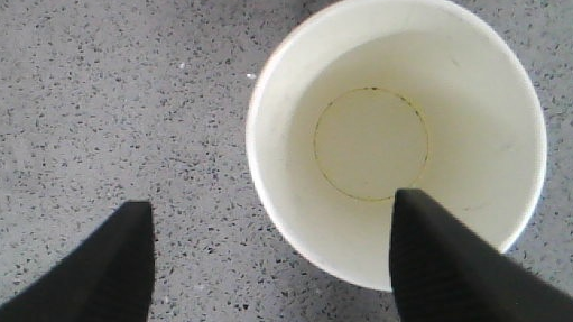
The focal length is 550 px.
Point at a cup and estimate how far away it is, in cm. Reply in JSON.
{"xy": [393, 92], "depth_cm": 29.1}
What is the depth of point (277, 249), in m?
0.29
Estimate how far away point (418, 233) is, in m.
0.10
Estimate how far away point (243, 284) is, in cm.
29.1
